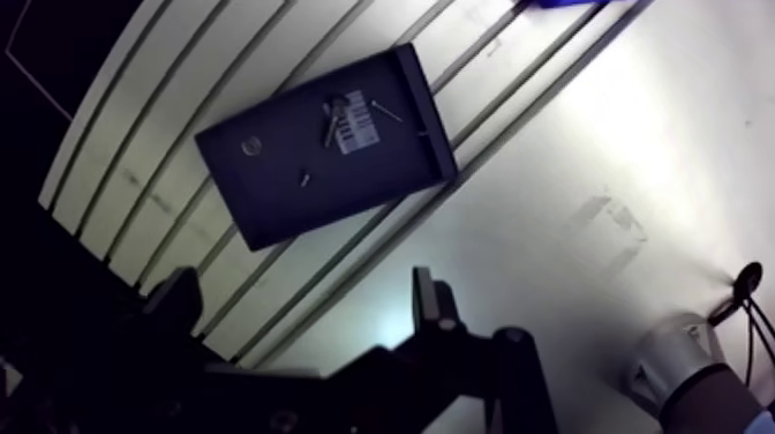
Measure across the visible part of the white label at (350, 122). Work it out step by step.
Real size ≈ 3.2 cm
Edge pixels: (336, 128), (370, 115)
Size in pixels = √((370 − 336)² + (128 − 115)²) = 36 px
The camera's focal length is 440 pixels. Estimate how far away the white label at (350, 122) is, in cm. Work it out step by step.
Distance = focal length × real size ÷ size in pixels = 440 × 3.2 ÷ 36 = 39.1 cm
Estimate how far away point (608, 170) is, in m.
0.397
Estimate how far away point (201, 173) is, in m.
0.414
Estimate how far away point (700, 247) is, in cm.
43.2
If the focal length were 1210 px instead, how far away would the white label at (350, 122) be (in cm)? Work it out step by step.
Distance = focal length × real size ÷ size in pixels = 1210 × 3.2 ÷ 36 = 107.6 cm
